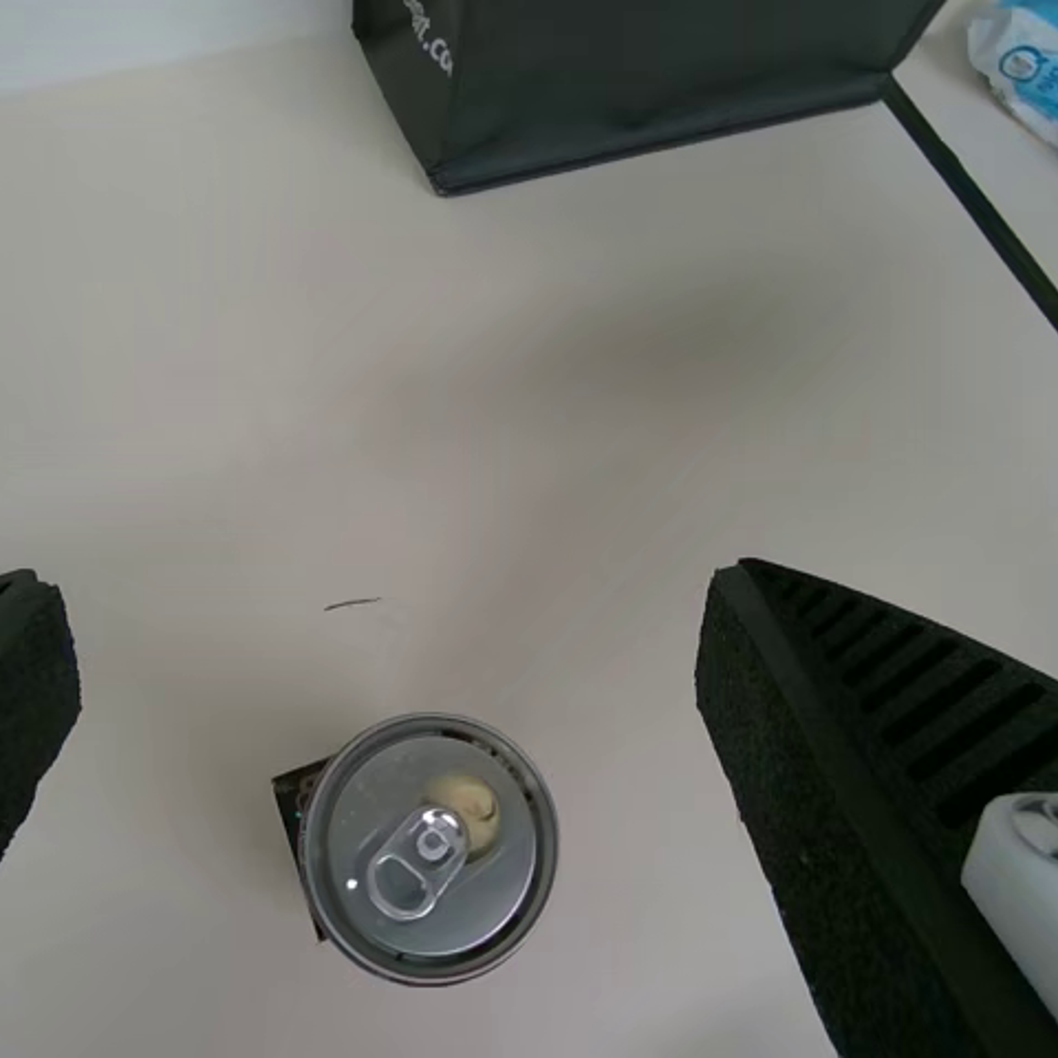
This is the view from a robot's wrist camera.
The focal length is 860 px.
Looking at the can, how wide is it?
Approximately 5.5 cm
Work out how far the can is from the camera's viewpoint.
Approximately 18.7 cm
